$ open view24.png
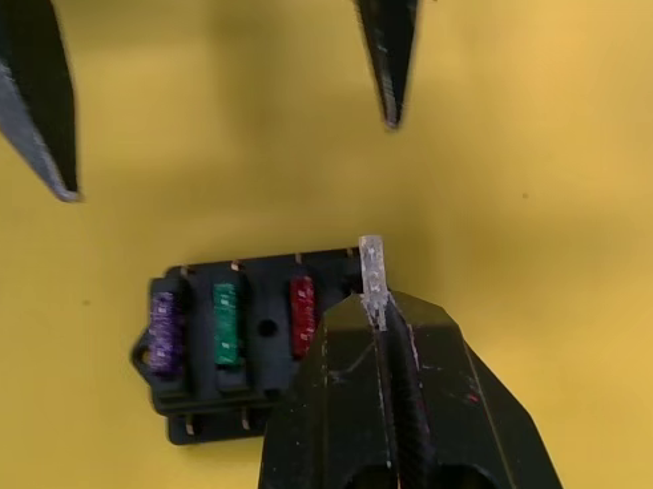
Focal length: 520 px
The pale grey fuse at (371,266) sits 10.4 cm from the camera.
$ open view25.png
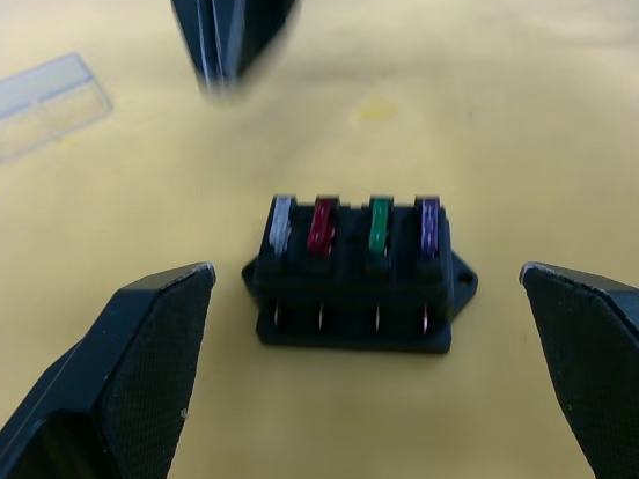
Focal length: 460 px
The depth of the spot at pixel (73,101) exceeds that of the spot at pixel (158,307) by 17.4 cm.
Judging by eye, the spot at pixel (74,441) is 5.6 cm from the camera.
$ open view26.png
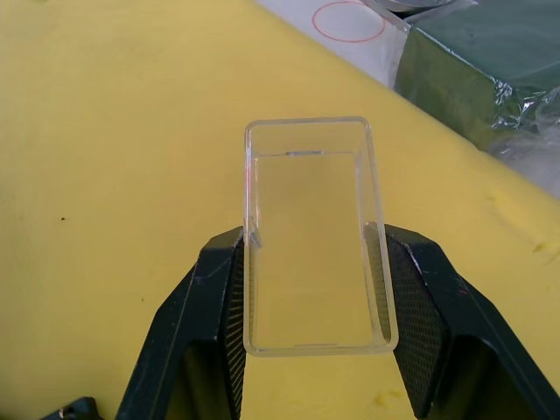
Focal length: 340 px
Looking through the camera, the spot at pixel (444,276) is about 6.6 cm away.
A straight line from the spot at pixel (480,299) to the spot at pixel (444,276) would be 0.7 cm long.
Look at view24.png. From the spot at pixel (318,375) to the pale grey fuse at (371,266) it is 3.8 cm.
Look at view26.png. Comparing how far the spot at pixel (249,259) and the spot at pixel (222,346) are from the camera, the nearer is the spot at pixel (222,346).
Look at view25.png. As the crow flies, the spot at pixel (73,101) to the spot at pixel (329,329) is 19.8 cm.
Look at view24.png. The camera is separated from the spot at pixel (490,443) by 6.1 cm.
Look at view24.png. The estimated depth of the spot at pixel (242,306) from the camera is 14.3 cm.
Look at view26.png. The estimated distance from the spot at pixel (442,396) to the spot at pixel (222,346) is 4.2 cm.
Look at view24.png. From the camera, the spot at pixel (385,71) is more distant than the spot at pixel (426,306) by 3.0 cm.
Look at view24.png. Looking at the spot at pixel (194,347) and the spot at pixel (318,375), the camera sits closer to the spot at pixel (318,375).
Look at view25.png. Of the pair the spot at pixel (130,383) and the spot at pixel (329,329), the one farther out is the spot at pixel (329,329).
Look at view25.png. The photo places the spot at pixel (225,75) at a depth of 10.4 cm.
